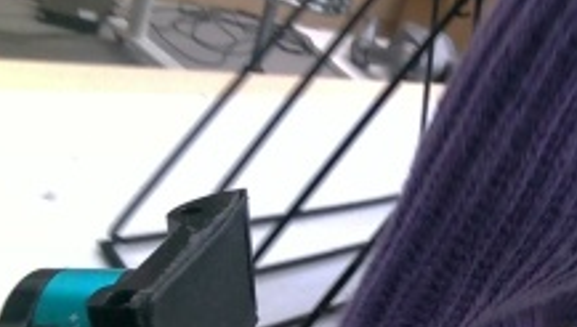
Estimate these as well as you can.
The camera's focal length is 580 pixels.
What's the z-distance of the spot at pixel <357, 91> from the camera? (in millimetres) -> 540 millimetres
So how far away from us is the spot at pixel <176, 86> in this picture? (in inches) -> 17.4 inches
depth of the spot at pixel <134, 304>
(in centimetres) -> 6.9 centimetres
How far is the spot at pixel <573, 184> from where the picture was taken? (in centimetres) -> 9.4 centimetres
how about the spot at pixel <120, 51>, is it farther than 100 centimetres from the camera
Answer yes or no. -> Yes
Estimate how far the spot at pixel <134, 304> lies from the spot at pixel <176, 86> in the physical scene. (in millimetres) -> 385 millimetres
